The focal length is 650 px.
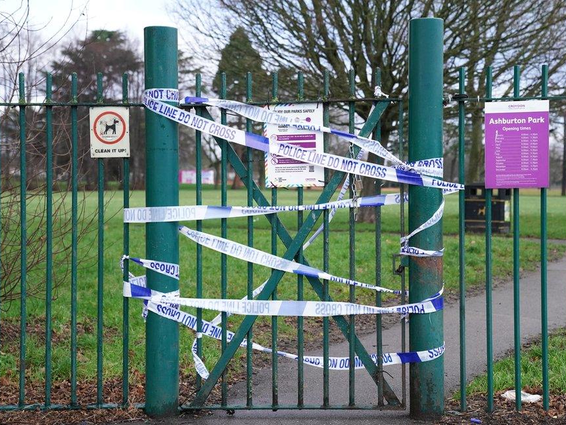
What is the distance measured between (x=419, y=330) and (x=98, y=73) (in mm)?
2776

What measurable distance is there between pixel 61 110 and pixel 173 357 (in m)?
2.71

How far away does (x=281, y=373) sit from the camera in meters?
5.79

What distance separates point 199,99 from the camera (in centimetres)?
446

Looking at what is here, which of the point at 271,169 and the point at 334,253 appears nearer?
the point at 271,169

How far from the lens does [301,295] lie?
4502mm

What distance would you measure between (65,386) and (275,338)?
74.7 inches

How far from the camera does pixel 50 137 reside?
14.7 feet

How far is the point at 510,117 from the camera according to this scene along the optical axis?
4335 mm

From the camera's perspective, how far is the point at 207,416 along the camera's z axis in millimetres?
4537

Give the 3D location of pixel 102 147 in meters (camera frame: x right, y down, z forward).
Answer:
(-1.24, -0.44, 4.47)

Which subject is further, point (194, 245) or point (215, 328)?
point (194, 245)

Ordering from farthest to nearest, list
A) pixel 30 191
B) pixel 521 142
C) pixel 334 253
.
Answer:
pixel 334 253 → pixel 30 191 → pixel 521 142

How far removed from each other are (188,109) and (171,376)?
6.08ft

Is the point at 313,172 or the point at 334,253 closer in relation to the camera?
the point at 313,172

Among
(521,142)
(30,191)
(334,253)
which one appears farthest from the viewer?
(334,253)

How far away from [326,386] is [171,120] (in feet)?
6.90

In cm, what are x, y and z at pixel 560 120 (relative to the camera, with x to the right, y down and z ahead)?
(890, -296, 2068)

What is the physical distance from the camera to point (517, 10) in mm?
16527

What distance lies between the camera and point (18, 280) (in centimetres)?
618

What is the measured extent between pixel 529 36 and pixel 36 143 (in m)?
14.0

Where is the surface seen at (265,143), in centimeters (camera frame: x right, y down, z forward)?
(-11, -46, 440)

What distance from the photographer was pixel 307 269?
4392 mm
